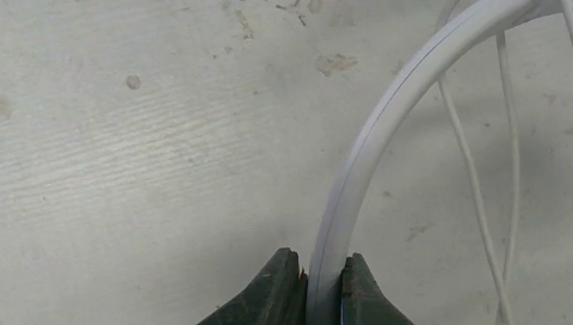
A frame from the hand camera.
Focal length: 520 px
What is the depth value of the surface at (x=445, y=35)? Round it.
0.13 m

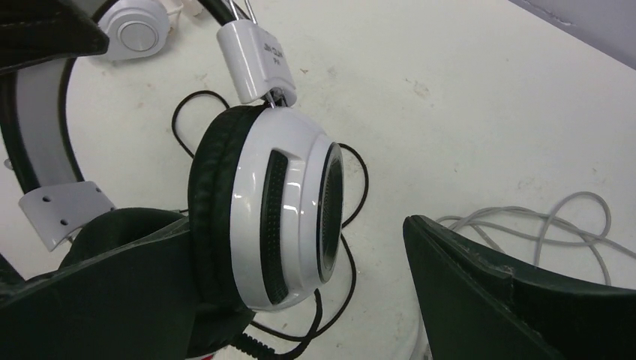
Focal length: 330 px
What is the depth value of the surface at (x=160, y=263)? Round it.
0.10 m

